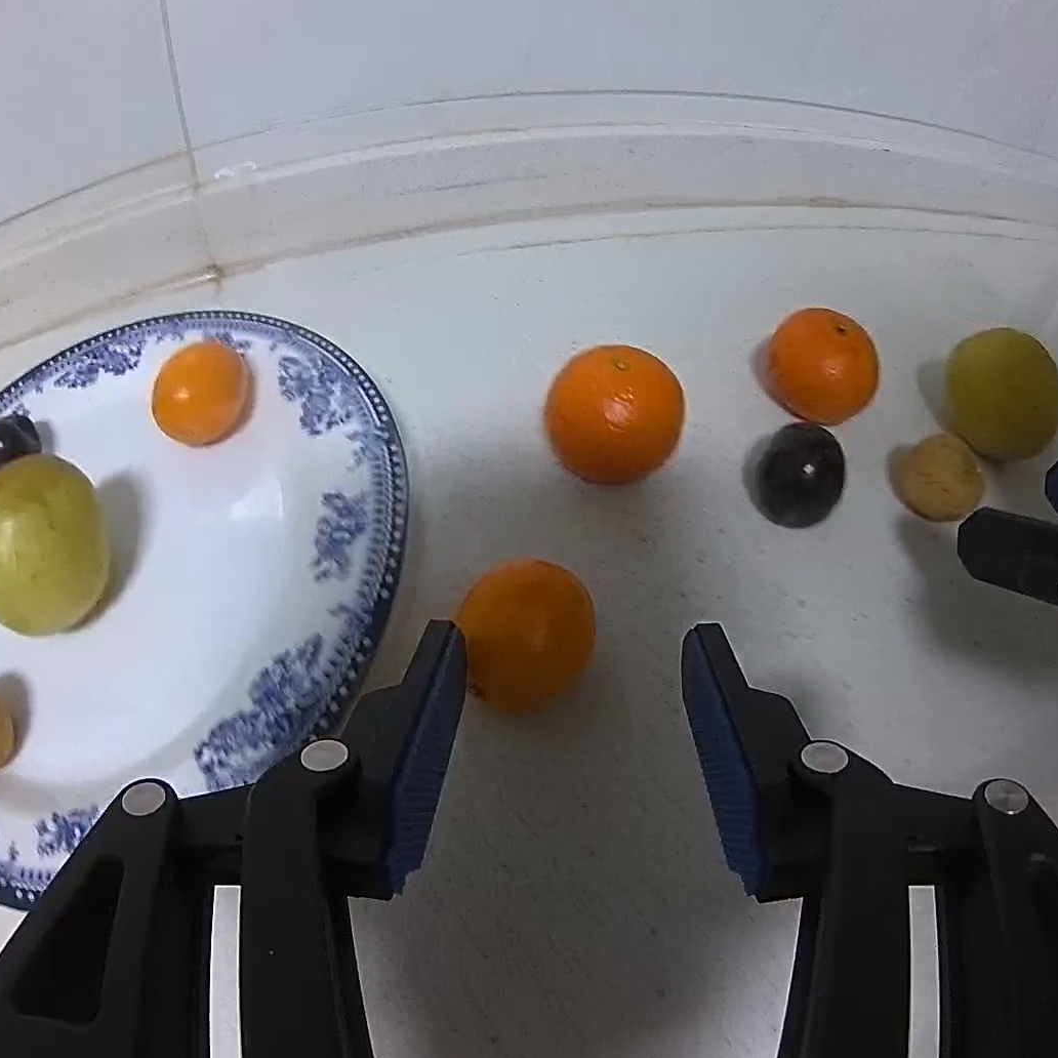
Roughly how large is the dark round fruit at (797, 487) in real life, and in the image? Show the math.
True size ≈ 3.0 cm
Edges: (791, 527), (808, 424)
Size in the image = √((808 - 791)² + (527 - 424)²) = 104 px
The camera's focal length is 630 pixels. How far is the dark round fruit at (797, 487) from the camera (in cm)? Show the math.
Depth = focal length · true size / size in the image = 630 · 3.0 / 104 = 18.2 cm
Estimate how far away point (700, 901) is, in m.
0.11
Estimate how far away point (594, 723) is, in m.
0.14
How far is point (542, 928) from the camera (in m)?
0.11
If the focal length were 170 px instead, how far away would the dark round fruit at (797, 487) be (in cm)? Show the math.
Depth = focal length · true size / size in the image = 170 · 3.0 / 104 = 4.9 cm
